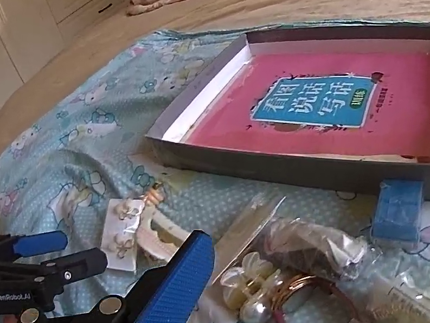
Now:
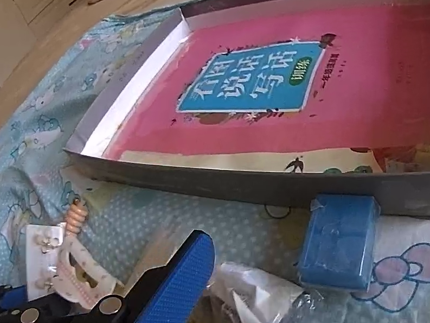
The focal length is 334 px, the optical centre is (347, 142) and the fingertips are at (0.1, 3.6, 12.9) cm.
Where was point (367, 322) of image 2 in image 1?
[414, 269]
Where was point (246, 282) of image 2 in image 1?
[335, 233]
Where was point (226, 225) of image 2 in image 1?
[305, 203]
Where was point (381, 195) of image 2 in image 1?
[426, 182]
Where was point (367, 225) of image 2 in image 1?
[419, 199]
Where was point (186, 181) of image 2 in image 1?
[269, 170]
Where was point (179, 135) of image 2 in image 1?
[256, 137]
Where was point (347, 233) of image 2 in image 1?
[406, 202]
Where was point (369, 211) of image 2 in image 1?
[420, 190]
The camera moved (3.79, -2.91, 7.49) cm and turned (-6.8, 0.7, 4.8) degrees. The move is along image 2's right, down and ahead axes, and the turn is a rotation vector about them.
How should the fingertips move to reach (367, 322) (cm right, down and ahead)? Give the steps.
Match in image 1: (414, 269)
Lens distortion: too large to triangulate
Depth by eye: about 13.8 cm
Right of the camera: about 0.9 cm
Down from the camera: about 8.3 cm
From the fingertips = (right, down, depth) - fingertips = (0.9, 8.3, 13.8) - (0.1, 3.6, 12.9) = (0.8, 4.7, 0.9) cm
Would closing now pinch that exact spot? no
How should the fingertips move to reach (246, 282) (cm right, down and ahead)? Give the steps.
Match in image 1: (335, 233)
Lens distortion: too large to triangulate
Depth by eye: about 13.5 cm
Right of the camera: about -4.5 cm
Down from the camera: about 6.2 cm
From the fingertips = (right, down, depth) - fingertips = (-4.5, 6.2, 13.5) - (0.1, 3.6, 12.9) = (-4.6, 2.6, 0.6) cm
Would closing now pinch that exact spot? no
